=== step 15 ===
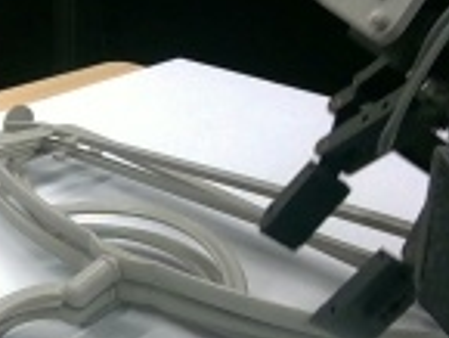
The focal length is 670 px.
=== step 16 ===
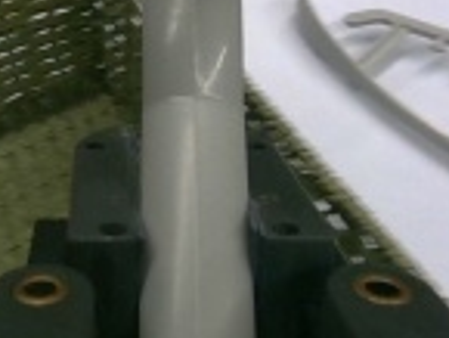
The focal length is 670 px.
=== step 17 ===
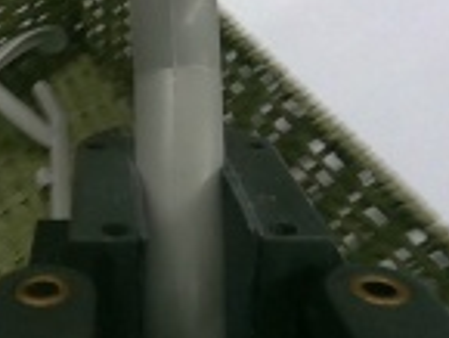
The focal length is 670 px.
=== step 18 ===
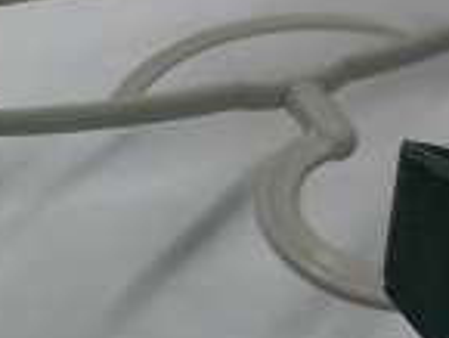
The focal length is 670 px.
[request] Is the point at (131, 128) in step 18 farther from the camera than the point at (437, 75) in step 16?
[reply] No
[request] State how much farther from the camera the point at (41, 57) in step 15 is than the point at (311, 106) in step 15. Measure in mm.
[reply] 946 mm
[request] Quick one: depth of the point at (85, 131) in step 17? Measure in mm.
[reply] 365 mm
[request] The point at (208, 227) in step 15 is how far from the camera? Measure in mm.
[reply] 416 mm
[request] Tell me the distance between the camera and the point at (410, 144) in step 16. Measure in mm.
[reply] 419 mm
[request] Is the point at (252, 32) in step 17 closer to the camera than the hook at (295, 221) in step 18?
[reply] No
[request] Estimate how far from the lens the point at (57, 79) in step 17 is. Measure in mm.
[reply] 381 mm
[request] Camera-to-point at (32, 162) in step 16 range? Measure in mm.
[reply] 369 mm
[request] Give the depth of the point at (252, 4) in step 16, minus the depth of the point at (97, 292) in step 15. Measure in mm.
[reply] 155 mm
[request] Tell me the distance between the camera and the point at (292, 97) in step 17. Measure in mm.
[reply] 256 mm
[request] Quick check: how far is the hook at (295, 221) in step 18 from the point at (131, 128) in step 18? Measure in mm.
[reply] 92 mm
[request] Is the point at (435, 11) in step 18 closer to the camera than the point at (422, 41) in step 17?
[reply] Yes
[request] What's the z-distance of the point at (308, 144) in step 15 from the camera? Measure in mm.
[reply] 551 mm
